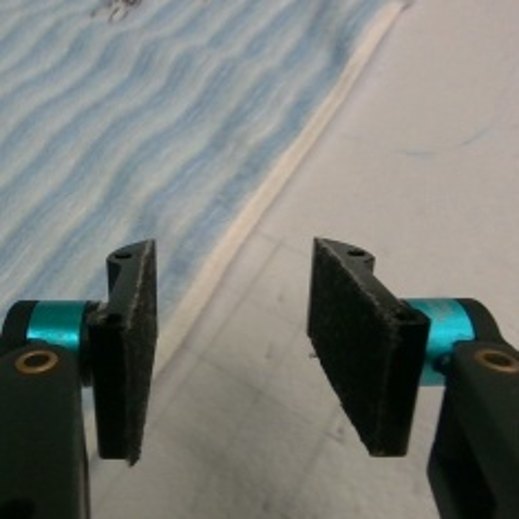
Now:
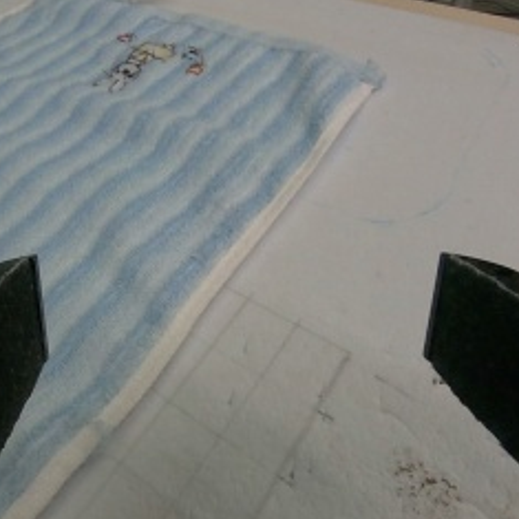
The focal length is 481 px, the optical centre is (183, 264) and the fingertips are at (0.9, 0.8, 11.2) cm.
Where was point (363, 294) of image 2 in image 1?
[405, 233]
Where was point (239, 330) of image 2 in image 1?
[273, 277]
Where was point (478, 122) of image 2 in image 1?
out of view
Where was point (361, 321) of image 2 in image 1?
[404, 262]
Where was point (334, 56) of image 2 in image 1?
out of view
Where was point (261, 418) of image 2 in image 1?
[304, 371]
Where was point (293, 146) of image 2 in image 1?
[319, 74]
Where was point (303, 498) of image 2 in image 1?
[353, 454]
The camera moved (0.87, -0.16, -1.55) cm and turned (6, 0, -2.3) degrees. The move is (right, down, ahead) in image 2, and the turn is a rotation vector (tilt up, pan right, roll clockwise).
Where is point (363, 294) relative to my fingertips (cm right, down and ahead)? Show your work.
Same point in image 1: (405, 233)
Lens distortion: small
With the camera's turn undone = (405, 233) rotated by (-6, 0, 2.3) degrees = (405, 292)
Disparity in x = 405 - 363 = 42 px
Pixels from centre = 405 - 183 = 222 px
Depth = (focal length * move right - pixels from centre * move ahead) / disparity = (481 * 0.87 - 222 * (-1.55)) / 42 = (418.47 - (-344.1)) / 42 = 762.57 / 42 = 18.2 cm
Right of the camera = (x - centre x) * depth / focal length = (363 - 183) * 18.2 / 481 = 6.8 cm
Down from the camera = (y - centre y) * depth / focal length = (294 - 264) * 18.2 / 481 = 1.1 cm
From the fingertips = (right, down, depth) - fingertips = (6.8, 1.1, 18.2) - (0.9, 0.8, 11.2) = (5.9, 0.3, 7.0) cm
Between the fingers? no
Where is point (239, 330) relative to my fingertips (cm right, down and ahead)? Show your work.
Same point in image 1: (273, 277)
Lens distortion: small
With the camera's turn undone = (273, 277) rotated by (-6, 0, 2.3) degrees = (272, 331)
Disparity in x = 272 - 239 = 33 px
Pixels from centre = 272 - 183 = 89 px
Depth = (focal length * move right - pixels from centre * move ahead) / disparity = (481 * 0.87 - 89 * (-1.55)) / 33 = (418.47 - (-137.95)) / 33 = 556.42 / 33 = 16.9 cm
Right of the camera = (x - centre x) * depth / focal length = (239 - 183) * 16.9 / 481 = 2.0 cm
Down from the camera = (y - centre y) * depth / focal length = (330 - 264) * 16.9 / 481 = 2.3 cm
From the fingertips = (right, down, depth) - fingertips = (2.0, 2.3, 16.9) - (0.9, 0.8, 11.2) = (1.1, 1.5, 5.7) cm
Between the fingers? no
